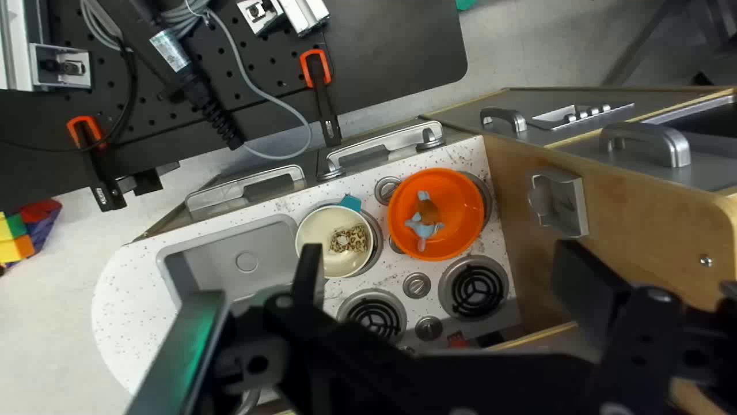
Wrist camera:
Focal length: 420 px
<question>From where this photo was taken, how far away is the orange bowl located at (x=466, y=208) in metres? Return JSON.</question>
<answer>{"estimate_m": 0.689}</answer>
<question>What distance separates the spot at pixel (x=24, y=161) from the camera in metres? Return JSON.</question>
<answer>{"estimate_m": 0.629}</answer>
<question>I'm trying to tell which is farther from the camera, the spot at pixel (x=549, y=304) or the spot at pixel (x=251, y=191). Return JSON.</question>
<answer>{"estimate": "spot at pixel (x=251, y=191)"}</answer>
<question>how far apart the spot at pixel (x=53, y=25) and the orange bowl located at (x=466, y=208)
Give it in metres. Return JSON.</question>
<answer>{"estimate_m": 0.642}</answer>
<question>Find the depth of the spot at pixel (x=555, y=396). Give it in metres. Return JSON.</question>
<answer>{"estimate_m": 0.083}</answer>
